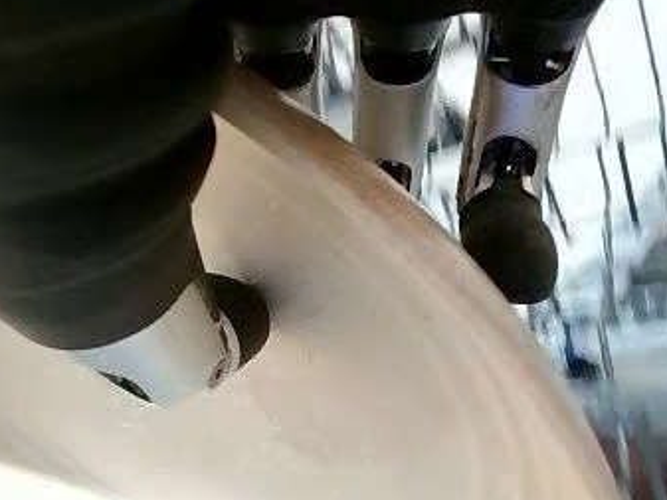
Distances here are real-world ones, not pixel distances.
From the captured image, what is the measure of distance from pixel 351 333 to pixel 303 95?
5.0 cm

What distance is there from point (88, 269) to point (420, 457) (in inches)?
3.82

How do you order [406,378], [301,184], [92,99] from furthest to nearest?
1. [406,378]
2. [301,184]
3. [92,99]

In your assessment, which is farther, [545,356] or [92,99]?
[545,356]

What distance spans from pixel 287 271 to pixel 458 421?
0.149 ft

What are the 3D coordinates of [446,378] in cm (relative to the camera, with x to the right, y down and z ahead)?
(2.1, 2.4, 11.4)

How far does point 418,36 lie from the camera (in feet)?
0.42

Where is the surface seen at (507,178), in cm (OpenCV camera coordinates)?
(3.4, -1.4, 13.0)

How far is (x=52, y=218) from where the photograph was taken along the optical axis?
60mm

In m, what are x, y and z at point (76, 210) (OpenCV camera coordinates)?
(-0.025, -0.004, 0.061)

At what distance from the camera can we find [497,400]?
10.1 centimetres

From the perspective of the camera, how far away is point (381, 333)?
121 millimetres

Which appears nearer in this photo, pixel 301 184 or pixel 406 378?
pixel 301 184

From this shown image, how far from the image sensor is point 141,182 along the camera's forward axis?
64 mm

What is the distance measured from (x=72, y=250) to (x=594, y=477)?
0.272 feet

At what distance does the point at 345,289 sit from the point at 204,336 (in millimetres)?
33

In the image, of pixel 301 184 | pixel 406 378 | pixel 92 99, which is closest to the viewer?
pixel 92 99

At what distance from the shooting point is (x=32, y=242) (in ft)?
0.20

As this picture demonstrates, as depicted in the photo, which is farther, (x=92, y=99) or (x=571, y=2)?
(x=571, y=2)

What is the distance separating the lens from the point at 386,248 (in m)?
0.08

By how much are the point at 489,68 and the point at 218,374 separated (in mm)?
75

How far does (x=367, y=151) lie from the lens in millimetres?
149

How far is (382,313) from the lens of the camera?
0.384 ft
